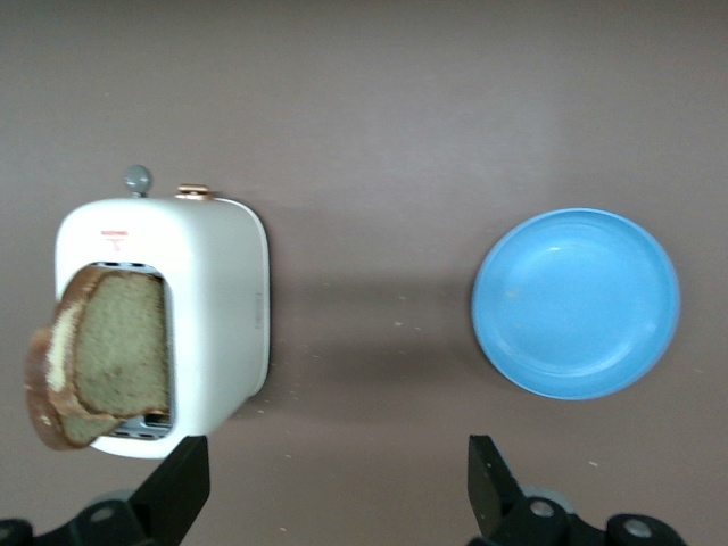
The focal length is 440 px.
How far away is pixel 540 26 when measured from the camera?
0.436m

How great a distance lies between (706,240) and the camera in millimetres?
445

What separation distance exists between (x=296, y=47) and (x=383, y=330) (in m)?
0.321

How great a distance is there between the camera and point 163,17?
0.478 m

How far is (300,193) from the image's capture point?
0.487 m

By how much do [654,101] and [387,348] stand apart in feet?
1.220

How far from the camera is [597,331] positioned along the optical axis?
1.512 ft

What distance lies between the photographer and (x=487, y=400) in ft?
1.626

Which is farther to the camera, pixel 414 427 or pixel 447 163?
pixel 414 427

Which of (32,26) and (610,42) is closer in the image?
(610,42)

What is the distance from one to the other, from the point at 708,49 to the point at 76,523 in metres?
0.578

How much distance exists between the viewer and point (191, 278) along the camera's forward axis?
349 mm

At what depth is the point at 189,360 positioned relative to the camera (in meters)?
0.357

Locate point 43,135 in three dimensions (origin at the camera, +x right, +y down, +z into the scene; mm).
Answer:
(-380, -167, 513)

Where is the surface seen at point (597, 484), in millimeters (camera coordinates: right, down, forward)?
(260, 233, 494)

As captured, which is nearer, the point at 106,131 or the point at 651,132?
the point at 651,132

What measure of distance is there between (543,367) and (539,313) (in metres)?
0.060

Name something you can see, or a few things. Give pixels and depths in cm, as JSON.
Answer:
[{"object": "blue plate", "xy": [577, 303], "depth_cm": 46.0}, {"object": "white toaster", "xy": [217, 286], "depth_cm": 37.4}]
